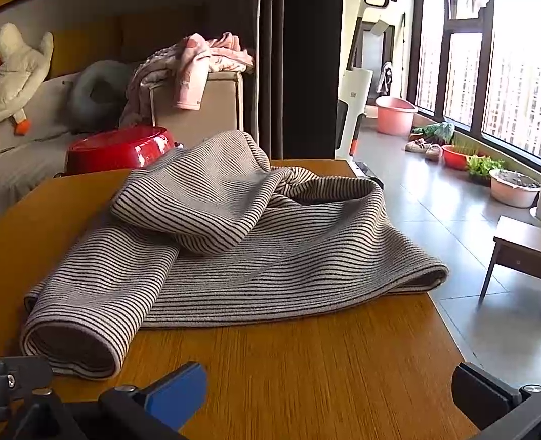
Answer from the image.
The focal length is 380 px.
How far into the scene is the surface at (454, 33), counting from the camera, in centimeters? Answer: 289.6cm or so.
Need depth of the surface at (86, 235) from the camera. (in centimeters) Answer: About 30.2cm.
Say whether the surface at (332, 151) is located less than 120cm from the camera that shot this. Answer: no
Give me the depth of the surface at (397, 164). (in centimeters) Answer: Depth: 253.3cm.
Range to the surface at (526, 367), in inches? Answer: Maybe 32.6in.
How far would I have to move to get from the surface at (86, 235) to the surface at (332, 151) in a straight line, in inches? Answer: Somewhere around 55.7in.
